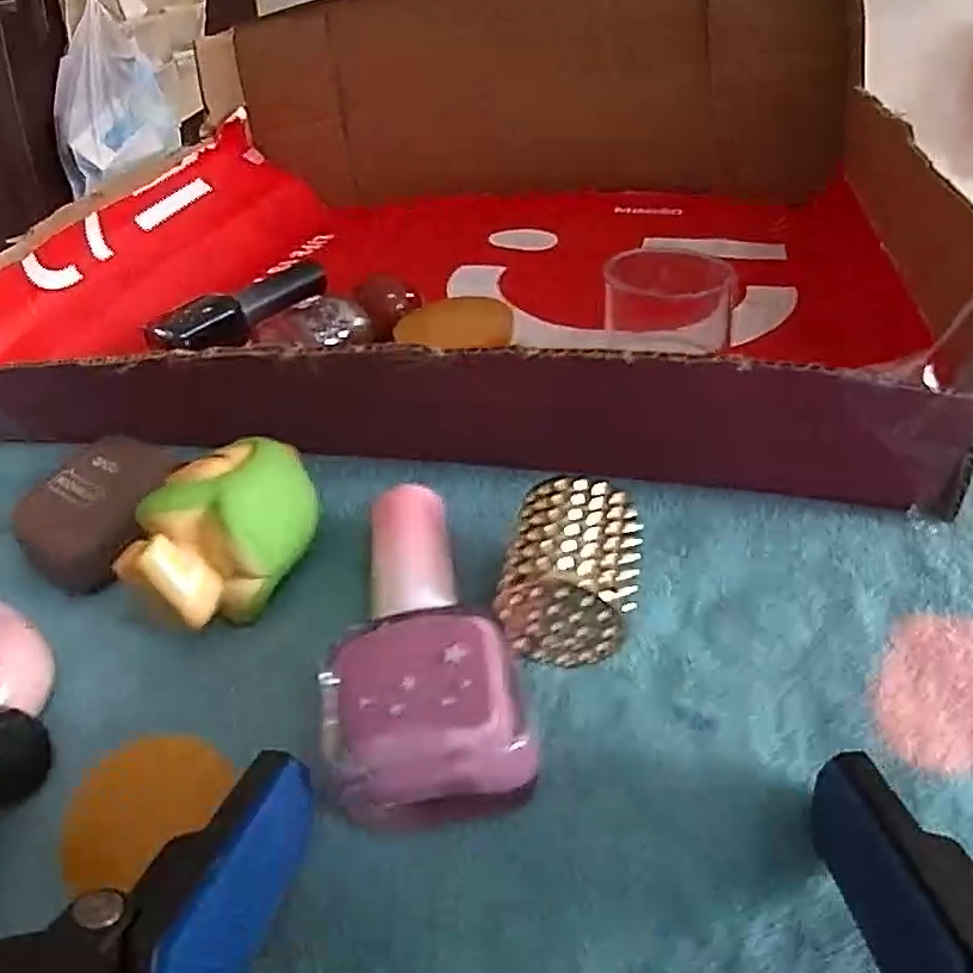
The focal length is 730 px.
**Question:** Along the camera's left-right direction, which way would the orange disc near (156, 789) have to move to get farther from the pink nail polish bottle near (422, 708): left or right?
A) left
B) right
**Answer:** A

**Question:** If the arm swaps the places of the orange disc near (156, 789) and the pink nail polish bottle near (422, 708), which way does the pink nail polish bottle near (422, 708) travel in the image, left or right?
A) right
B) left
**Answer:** B

